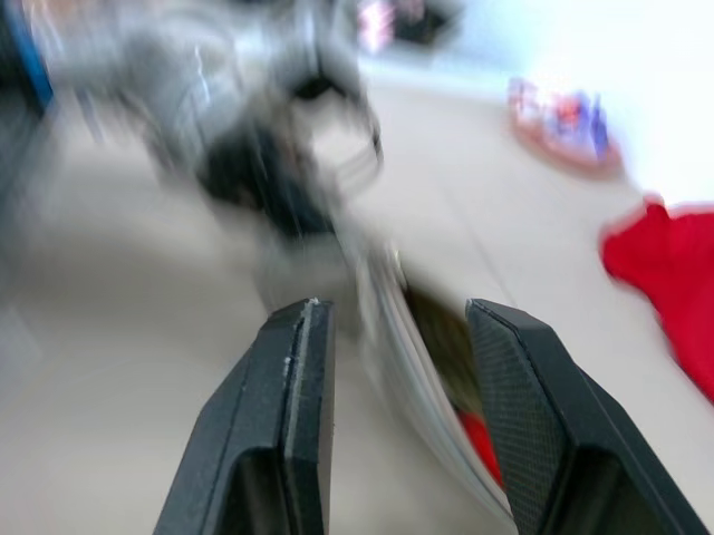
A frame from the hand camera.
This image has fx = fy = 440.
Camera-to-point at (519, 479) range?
72 millimeters
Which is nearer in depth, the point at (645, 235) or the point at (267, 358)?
the point at (267, 358)
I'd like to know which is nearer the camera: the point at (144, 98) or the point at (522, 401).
the point at (522, 401)
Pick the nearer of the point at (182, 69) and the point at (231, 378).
the point at (231, 378)
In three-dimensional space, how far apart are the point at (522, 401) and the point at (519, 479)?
14 millimeters
